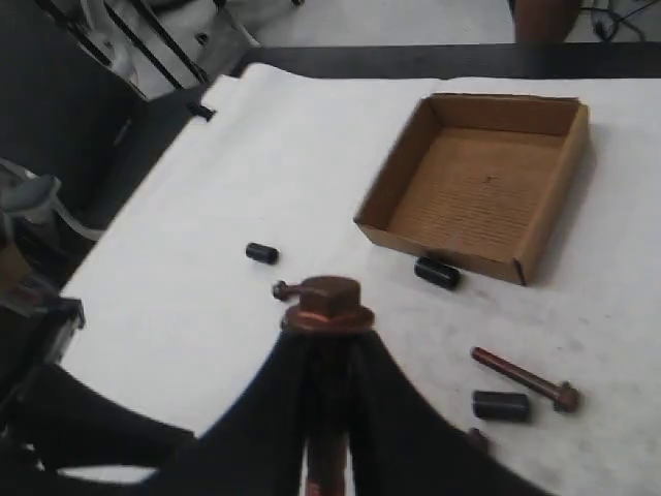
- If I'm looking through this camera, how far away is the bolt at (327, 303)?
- 108 millimetres
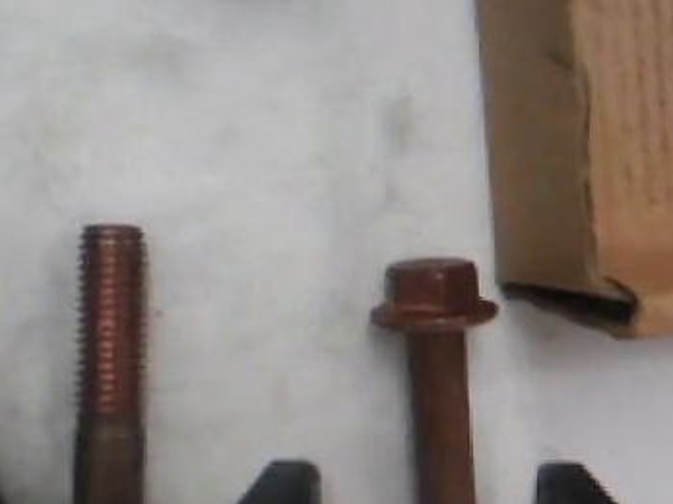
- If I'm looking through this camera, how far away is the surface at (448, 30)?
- 160 millimetres
